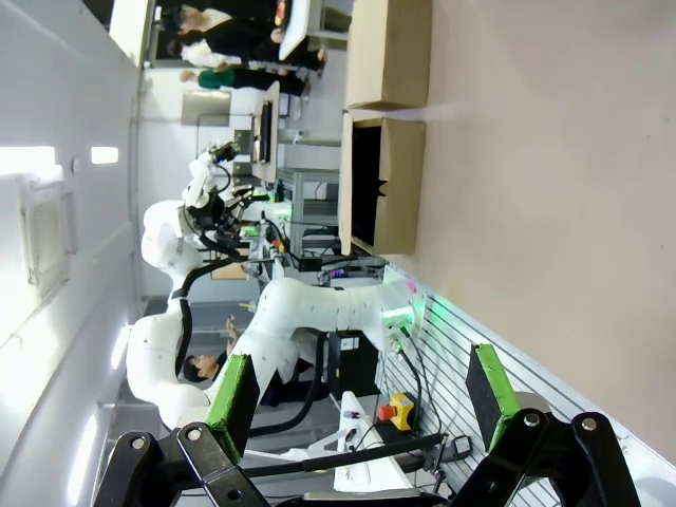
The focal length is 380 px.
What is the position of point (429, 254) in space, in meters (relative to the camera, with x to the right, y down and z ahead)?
(0.160, -0.015, 0.661)

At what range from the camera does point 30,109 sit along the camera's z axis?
1953mm

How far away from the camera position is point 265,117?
2.32m

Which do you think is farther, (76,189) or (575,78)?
(76,189)

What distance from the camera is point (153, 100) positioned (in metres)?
4.77

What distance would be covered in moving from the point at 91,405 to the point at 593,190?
3984mm

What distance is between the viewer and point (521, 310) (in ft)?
1.48

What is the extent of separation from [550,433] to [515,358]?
2.049ft

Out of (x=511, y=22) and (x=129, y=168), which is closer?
(x=511, y=22)

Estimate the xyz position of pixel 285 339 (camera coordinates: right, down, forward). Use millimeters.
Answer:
(-125, 184, 903)

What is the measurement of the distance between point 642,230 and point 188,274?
3.151ft

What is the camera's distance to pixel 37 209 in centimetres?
207.3

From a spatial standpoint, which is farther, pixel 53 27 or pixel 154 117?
pixel 154 117

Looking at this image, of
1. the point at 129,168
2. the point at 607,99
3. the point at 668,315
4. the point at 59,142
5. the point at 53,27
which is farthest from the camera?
the point at 129,168

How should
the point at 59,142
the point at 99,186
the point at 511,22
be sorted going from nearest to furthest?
1. the point at 511,22
2. the point at 59,142
3. the point at 99,186

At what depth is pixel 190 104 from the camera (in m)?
4.99

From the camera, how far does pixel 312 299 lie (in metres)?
0.90

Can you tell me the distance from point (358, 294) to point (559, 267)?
613 millimetres

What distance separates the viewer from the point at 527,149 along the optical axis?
42.1 centimetres

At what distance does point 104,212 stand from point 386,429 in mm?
3939

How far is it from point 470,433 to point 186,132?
5.48 meters

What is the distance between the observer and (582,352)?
0.35 m

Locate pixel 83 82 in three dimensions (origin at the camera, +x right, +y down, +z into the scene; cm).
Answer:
(-245.1, -173.4, 285.8)
